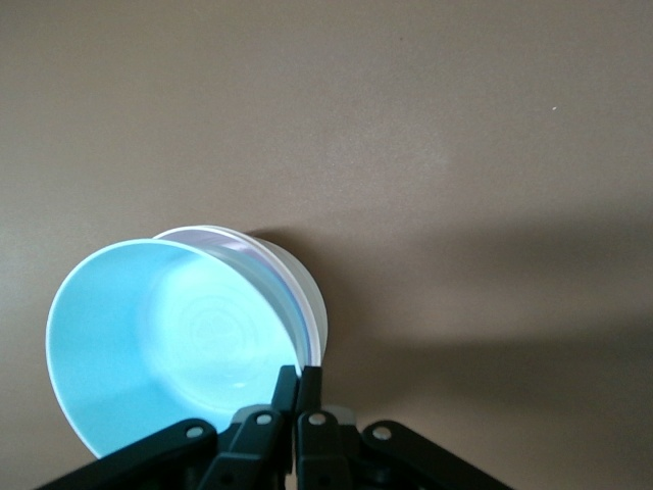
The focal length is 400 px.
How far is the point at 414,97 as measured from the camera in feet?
0.64

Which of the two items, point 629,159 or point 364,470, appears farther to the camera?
point 629,159

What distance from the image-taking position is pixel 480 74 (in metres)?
0.19

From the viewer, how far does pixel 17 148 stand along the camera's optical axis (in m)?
0.28

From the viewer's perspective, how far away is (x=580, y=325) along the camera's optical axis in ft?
0.61

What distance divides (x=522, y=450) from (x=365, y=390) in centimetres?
8.4

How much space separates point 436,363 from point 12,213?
312 millimetres

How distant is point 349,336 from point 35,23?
291mm

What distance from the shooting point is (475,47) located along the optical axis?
0.18 m

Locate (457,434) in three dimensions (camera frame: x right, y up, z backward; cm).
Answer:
(6.8, -10.0, -20.9)

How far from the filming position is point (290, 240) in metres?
0.22

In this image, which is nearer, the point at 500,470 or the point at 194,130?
the point at 500,470

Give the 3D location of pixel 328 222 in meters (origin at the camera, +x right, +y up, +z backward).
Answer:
(-0.001, 0.013, -0.216)

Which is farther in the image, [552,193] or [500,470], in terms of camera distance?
[500,470]

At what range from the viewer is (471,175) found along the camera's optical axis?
192 mm

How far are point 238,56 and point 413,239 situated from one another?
14.2 cm

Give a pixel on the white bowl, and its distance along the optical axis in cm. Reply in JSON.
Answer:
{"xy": [309, 298], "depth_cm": 20.2}

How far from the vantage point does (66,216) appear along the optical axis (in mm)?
272

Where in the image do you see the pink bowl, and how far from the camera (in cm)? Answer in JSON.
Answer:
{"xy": [270, 271], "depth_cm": 18.7}
